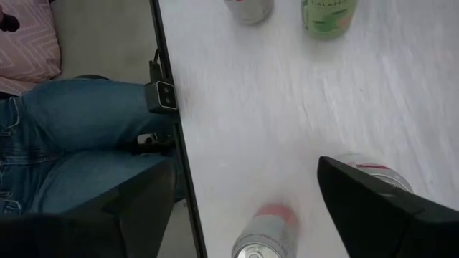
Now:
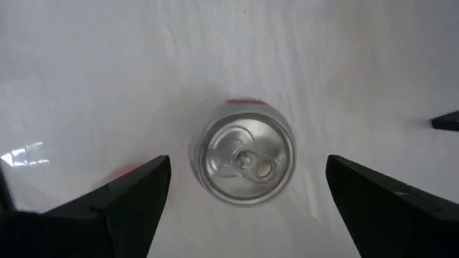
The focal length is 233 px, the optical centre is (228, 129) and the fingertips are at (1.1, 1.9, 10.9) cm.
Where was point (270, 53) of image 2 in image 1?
[385, 118]
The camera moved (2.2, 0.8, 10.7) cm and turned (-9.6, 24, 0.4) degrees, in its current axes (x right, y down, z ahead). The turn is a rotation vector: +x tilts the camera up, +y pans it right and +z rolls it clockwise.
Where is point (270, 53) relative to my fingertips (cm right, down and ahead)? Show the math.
Same point in image 1: (385, 118)
Lens distortion: small
Corrected for the turn = (385, 118) rotated by (9.6, -24, -0.4) degrees = (270, 82)
Parallax in y = 82 - 53 = 29 px
Pixels from centre = 82 - 129 = -47 px
Depth = (focal length * move down - pixels from centre * move ahead) / parallax = (233 * 0.8 - (-47) * 10.7) / 29 = (186.4 - (-502.9)) / 29 = 689.3 / 29 = 23.8 cm
Right of the camera = (x - centre x) * depth / focal length = (270 - 228) * 23.8 / 233 = 4.3 cm
Down from the camera = (y - centre y) * depth / focal length = (53 - 129) * 23.8 / 233 = -7.8 cm
Offset = (right, down, depth) - fingertips = (4.3, -7.8, 23.8) - (1.1, 1.9, 10.9) = (3.2, -9.7, 12.9) cm
Between the fingers? no
